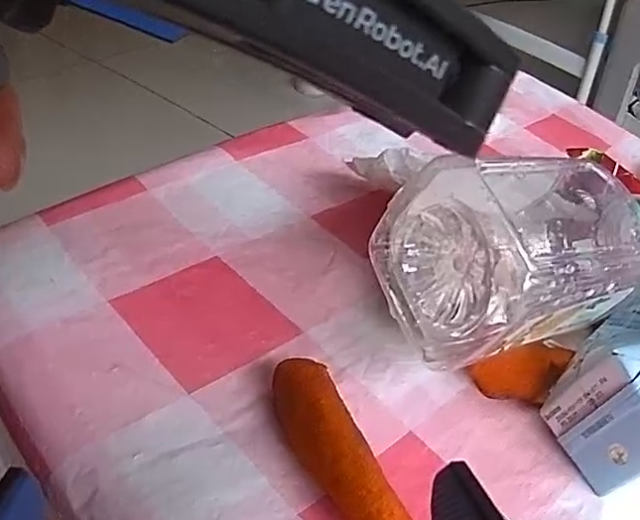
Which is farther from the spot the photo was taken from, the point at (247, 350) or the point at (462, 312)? point at (247, 350)
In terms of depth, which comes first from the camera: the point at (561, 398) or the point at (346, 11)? point at (346, 11)
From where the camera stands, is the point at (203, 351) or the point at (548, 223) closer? point at (548, 223)
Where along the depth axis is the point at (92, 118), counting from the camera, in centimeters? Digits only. 127.4
